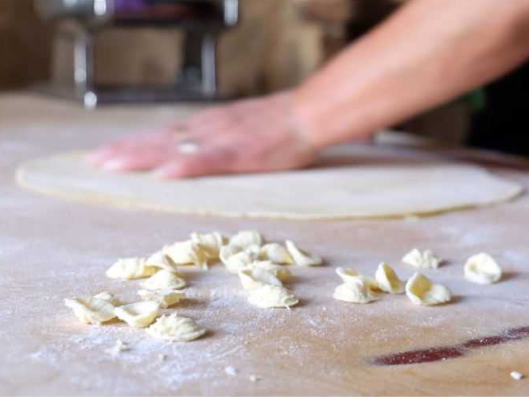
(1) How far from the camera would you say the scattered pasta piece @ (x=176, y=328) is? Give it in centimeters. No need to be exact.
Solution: Looking through the camera, the scattered pasta piece @ (x=176, y=328) is about 54 centimeters away.
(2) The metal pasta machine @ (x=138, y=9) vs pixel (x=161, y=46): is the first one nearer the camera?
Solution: yes
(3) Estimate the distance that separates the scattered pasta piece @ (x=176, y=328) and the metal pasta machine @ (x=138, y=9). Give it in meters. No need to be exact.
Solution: Between the scattered pasta piece @ (x=176, y=328) and the metal pasta machine @ (x=138, y=9), the distance is 0.82 meters.
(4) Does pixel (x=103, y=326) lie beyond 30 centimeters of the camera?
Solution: yes
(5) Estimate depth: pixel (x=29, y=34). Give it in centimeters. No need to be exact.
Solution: In camera coordinates, pixel (x=29, y=34) has a depth of 159 centimeters.
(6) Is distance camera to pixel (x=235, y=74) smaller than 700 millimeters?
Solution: no
